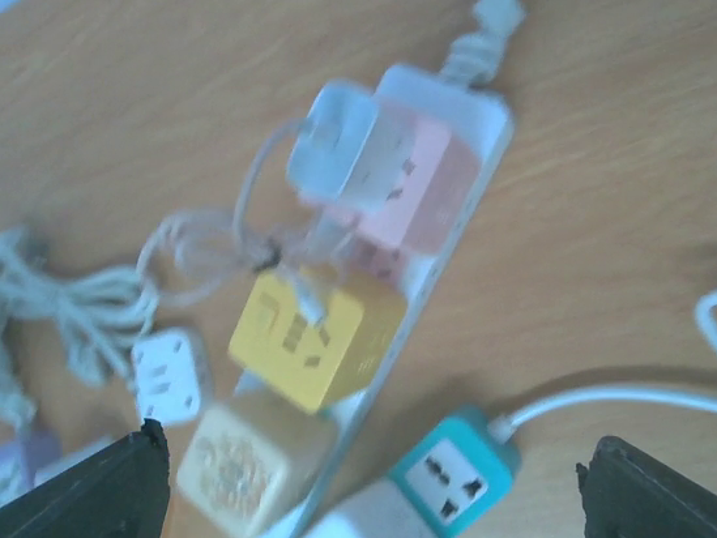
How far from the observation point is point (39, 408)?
0.451m

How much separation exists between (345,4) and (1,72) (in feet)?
1.198

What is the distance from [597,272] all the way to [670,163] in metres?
0.066

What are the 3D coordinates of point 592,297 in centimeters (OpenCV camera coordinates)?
(12.6, 1.5, 27.1)

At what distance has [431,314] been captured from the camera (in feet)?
1.011

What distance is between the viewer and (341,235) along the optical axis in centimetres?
23.9

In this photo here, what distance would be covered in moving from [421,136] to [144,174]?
0.902ft

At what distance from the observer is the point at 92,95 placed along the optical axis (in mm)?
445

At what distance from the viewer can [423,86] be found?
0.942ft

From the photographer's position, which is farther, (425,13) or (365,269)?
(425,13)

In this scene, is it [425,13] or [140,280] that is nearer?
[425,13]

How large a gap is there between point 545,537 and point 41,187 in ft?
1.592

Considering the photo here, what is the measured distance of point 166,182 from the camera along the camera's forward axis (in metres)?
0.403

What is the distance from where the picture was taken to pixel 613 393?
252 millimetres

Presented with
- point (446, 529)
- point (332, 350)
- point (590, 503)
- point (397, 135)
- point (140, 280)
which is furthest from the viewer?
point (140, 280)

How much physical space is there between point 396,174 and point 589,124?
127 mm

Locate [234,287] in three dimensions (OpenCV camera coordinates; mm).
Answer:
(-89, 14, 370)

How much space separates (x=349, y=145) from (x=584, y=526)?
9.21 inches

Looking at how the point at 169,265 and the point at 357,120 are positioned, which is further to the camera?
the point at 169,265

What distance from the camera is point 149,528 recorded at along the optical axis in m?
0.087

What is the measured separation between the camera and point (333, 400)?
251mm

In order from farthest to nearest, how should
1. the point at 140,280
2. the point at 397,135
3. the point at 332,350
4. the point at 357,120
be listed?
the point at 140,280, the point at 332,350, the point at 397,135, the point at 357,120

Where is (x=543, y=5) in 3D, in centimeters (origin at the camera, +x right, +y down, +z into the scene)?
(10.6, -15.0, 29.1)
